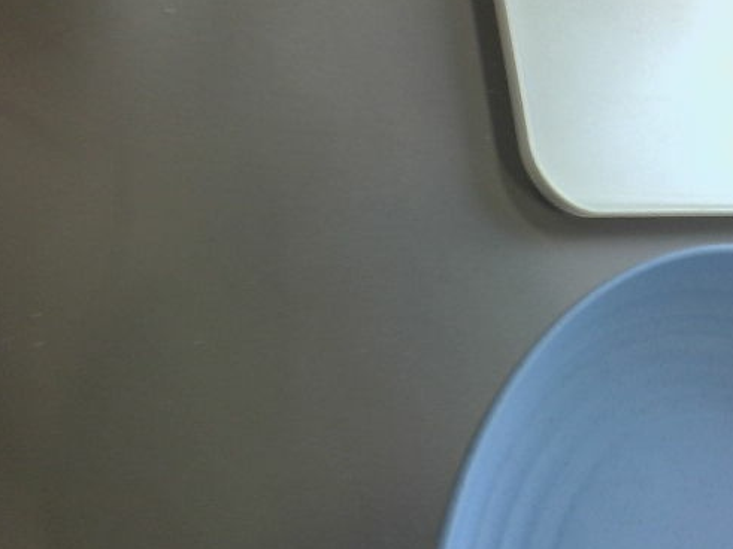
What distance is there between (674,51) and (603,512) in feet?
0.92

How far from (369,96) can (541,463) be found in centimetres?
17.3

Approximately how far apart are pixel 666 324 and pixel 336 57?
172mm

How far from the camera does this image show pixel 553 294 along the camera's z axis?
301 mm

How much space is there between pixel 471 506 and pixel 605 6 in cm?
29.0

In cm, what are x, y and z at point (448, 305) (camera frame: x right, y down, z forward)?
(3.3, 1.2, 28.0)

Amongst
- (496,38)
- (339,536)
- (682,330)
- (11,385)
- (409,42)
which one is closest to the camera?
(682,330)

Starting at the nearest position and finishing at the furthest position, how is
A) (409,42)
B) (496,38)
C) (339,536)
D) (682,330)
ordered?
(682,330), (339,536), (409,42), (496,38)

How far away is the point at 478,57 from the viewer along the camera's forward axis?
31.9 cm

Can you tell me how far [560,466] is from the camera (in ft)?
0.59

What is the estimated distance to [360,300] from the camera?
0.27 m

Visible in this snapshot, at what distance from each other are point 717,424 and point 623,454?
3.3cm

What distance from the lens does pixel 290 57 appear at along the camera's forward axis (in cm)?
28.2

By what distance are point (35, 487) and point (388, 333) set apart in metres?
0.13

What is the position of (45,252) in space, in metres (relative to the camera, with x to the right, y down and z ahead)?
(-0.104, -0.007, 0.228)

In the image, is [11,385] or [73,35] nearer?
[11,385]

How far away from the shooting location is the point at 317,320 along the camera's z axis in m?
0.26

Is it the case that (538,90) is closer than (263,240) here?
No

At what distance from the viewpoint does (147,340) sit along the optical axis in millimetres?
232

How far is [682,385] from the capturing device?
0.640ft

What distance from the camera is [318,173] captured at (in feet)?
0.90

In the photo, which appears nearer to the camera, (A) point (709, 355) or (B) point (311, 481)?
(A) point (709, 355)

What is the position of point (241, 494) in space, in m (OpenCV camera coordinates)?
(-0.042, 0.074, 0.230)
